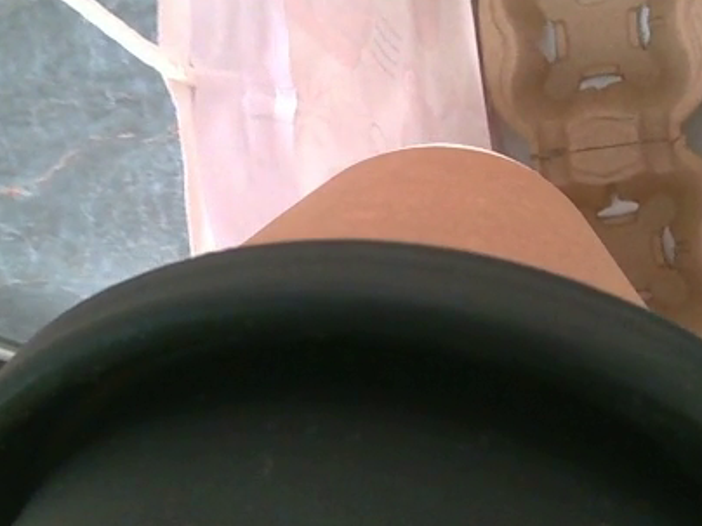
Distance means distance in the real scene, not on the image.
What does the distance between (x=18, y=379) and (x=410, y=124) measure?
0.224 meters

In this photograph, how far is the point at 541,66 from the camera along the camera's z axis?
0.334m

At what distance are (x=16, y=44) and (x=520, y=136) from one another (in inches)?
15.39

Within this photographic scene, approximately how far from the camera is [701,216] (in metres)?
0.306

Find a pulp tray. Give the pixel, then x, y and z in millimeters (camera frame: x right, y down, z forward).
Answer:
(612, 89), at (126, -84, 321)

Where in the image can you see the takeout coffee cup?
(438,210)

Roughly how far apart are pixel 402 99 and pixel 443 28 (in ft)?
0.196

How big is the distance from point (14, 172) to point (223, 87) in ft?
1.429

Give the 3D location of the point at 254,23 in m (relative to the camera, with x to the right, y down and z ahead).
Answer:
(-0.025, -0.063, 0.181)

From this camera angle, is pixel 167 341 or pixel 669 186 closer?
pixel 167 341

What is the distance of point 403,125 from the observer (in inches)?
10.30

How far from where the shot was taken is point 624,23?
1.023 ft

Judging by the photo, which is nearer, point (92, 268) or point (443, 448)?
point (443, 448)

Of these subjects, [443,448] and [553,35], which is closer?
[443,448]

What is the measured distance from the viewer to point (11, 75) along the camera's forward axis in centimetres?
52.7

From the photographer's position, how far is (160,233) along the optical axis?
1.612 ft

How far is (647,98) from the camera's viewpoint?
0.313 metres

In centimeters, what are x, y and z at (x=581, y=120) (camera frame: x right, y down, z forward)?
(11.4, -7.0, 32.9)

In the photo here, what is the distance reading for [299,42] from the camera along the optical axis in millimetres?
201
